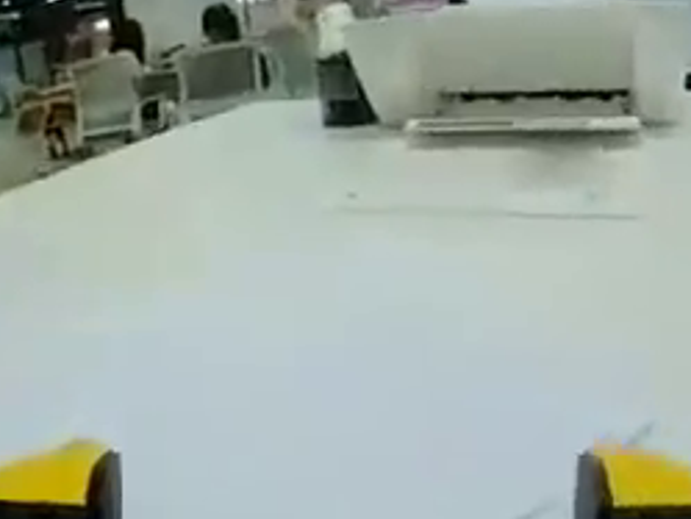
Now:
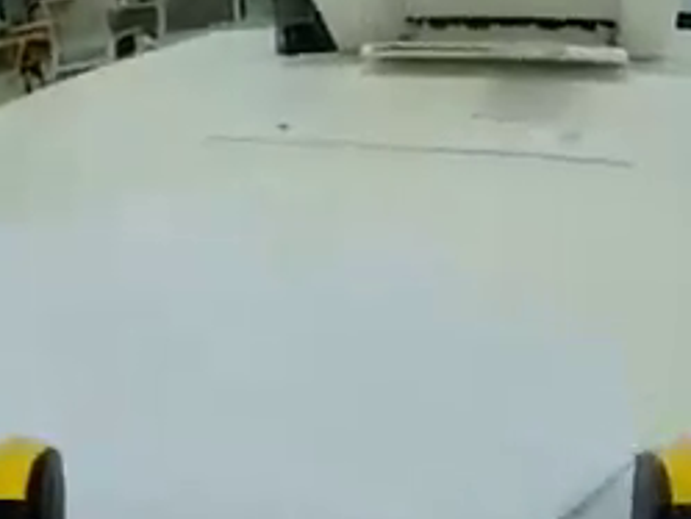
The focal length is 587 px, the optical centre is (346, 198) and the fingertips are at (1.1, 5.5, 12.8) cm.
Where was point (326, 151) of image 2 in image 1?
[369, 218]
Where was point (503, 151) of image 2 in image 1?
[531, 213]
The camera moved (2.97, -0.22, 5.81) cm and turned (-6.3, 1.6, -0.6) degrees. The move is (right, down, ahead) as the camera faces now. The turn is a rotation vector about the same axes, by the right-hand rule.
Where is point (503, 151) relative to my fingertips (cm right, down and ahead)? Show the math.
In image 1: (531, 213)
Lens distortion: too large to triangulate
Depth: about 32.9 cm
Right of the camera: about 9.1 cm
Down from the camera: about -2.7 cm
Offset = (right, down, depth) - fingertips = (9.1, -2.7, 32.9) - (1.1, 5.5, 12.8) = (8.0, -8.2, 20.1) cm
Is that point where the fingertips would close? no
